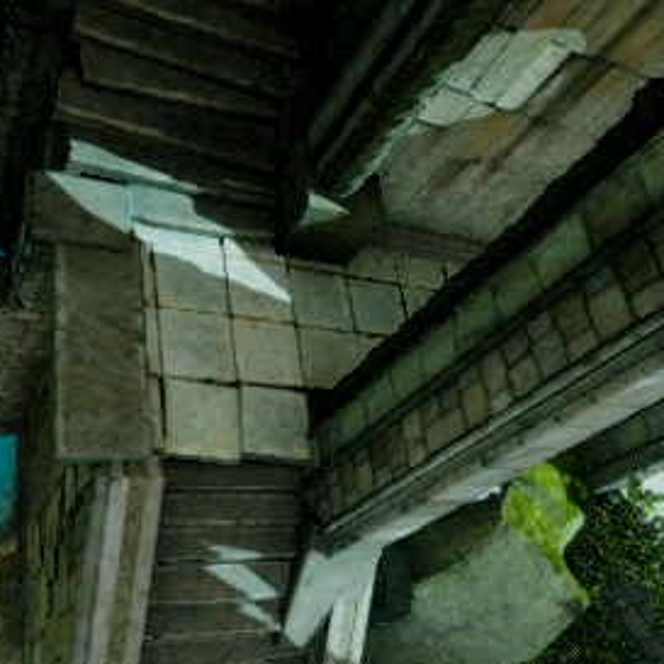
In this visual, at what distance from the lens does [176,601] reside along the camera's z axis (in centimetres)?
774

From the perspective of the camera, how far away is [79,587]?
748 cm

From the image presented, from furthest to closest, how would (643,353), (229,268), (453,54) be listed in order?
(229,268)
(453,54)
(643,353)

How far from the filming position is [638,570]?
9785 millimetres

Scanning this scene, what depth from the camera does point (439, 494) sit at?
6598 mm

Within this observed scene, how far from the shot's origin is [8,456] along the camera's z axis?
11.8 meters

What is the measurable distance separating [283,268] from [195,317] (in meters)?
1.39

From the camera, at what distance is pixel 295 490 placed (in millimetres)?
8268

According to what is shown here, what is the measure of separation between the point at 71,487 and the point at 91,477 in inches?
22.1

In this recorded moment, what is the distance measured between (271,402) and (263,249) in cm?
197

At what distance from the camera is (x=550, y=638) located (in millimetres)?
9695

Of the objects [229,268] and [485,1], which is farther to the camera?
[229,268]

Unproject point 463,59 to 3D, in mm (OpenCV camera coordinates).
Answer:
(1271, -2574, 7506)

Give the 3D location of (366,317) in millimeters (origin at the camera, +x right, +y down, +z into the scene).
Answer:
(437, -150, 9503)

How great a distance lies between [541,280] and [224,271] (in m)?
4.31

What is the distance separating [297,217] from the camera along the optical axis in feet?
28.9

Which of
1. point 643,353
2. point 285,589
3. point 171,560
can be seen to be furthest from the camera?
point 285,589

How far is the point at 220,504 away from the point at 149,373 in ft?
5.02

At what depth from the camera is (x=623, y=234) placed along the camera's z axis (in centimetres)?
480

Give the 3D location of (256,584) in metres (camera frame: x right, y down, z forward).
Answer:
(-0.78, 2.71, 8.19)

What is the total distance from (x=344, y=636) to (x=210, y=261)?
4.47m

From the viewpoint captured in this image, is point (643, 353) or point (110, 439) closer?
point (643, 353)

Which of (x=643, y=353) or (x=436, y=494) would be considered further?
(x=436, y=494)
